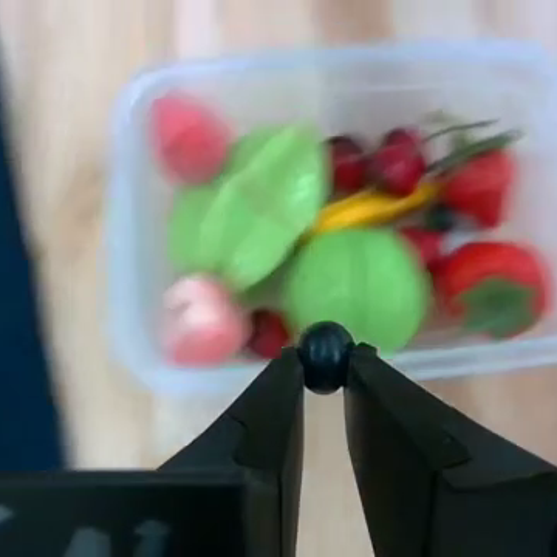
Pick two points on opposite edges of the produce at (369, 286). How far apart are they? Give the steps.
True span ≈ 5.2 cm
Opposite edges: (287, 272), (431, 298)
Span in the image = √((431 - 287)² + (298 - 272)²) = 146 px
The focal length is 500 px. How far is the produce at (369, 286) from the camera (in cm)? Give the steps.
Depth = focal length · true span / span in the image = 500 · 5.2 / 146 = 17.8 cm
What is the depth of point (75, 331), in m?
0.206
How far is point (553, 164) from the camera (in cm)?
22.8
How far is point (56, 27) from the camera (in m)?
0.246
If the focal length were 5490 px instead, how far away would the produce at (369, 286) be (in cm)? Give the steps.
Depth = focal length · true span / span in the image = 5490 · 5.2 / 146 = 195.5 cm
